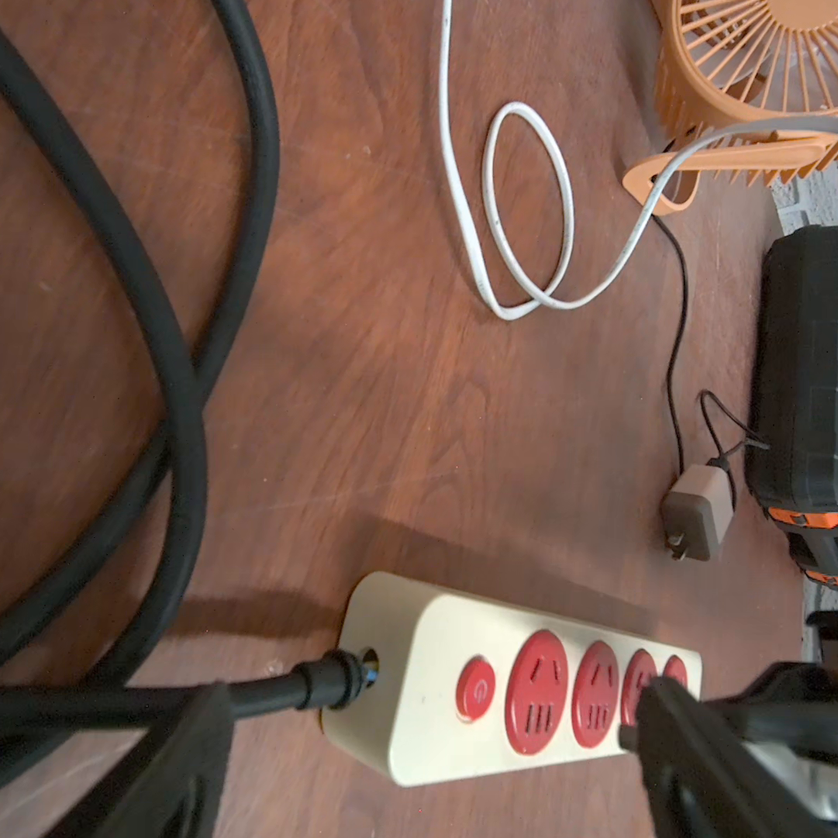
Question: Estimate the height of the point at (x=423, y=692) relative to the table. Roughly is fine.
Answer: about 3 cm

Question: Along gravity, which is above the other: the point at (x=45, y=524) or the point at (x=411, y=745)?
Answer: the point at (x=411, y=745)

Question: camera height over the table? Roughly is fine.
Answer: about 12 cm

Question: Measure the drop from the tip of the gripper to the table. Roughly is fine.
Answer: about 6 cm

